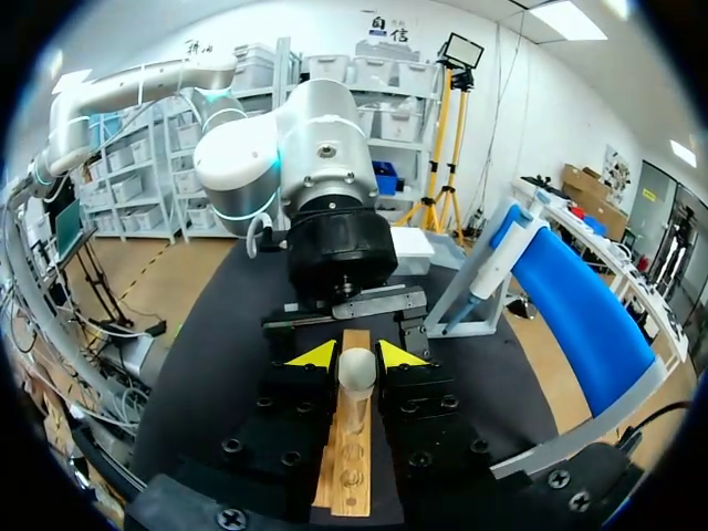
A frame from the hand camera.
point column 311, row 77 depth (centimeters) = 129
3D distance between point column 355, row 438 and point column 311, row 77 (centimeters) = 188
farther from viewpoint point column 356, row 69 vs point column 356, row 245 = point column 356, row 69
